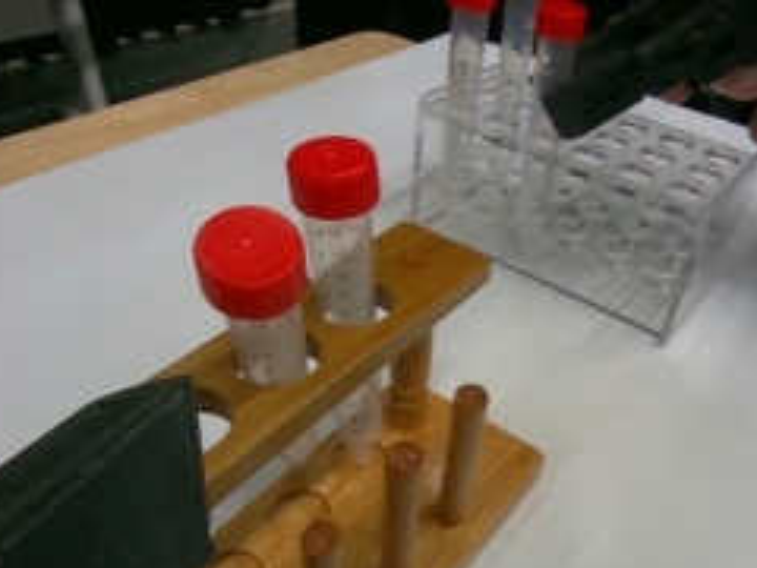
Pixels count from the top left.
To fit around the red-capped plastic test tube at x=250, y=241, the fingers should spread 1.8 cm.
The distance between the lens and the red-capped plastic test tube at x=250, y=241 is 13.1 cm.
